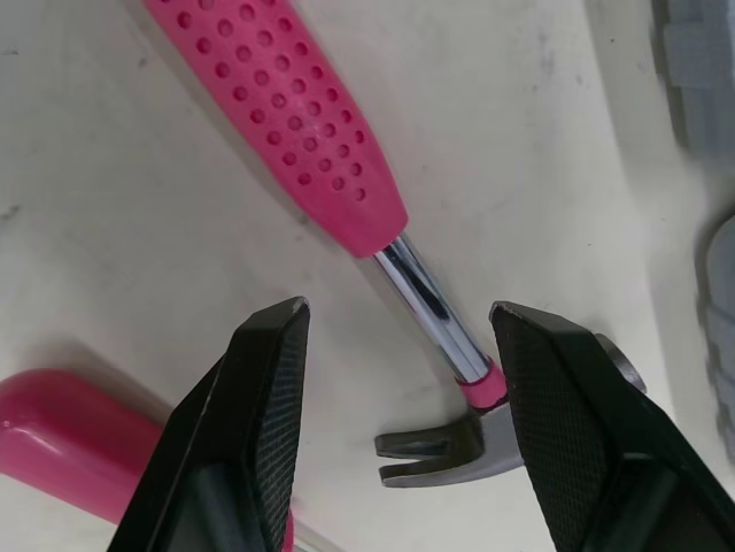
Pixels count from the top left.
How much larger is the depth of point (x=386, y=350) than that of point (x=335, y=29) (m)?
0.032m.
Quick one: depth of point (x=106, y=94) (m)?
0.084m.
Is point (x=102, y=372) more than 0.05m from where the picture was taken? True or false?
True.
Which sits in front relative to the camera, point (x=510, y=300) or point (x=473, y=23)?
Point (x=473, y=23).
